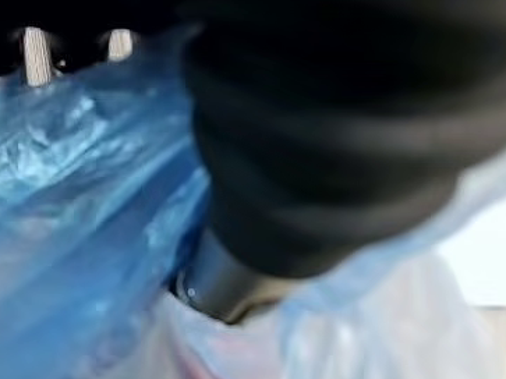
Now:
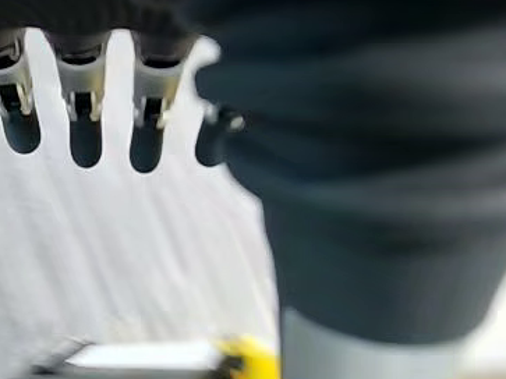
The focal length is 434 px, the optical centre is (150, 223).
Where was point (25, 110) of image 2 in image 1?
moved
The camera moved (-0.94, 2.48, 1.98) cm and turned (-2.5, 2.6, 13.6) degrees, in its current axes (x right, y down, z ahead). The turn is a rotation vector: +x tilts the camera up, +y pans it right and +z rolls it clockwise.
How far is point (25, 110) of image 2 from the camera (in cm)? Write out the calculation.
Match in image 1: it moved, so can't triangulate
Estimated depth ≈ 16.5 cm
